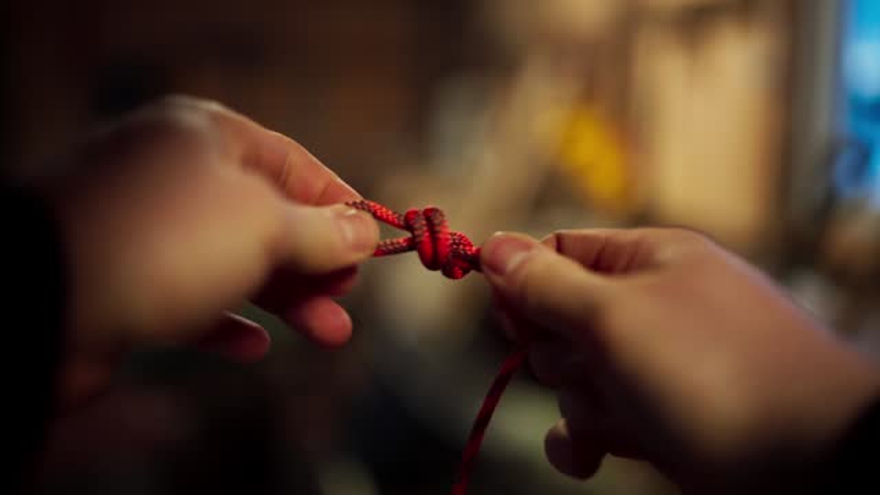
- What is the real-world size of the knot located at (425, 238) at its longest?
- 60 millimetres
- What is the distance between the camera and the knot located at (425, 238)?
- 609 millimetres
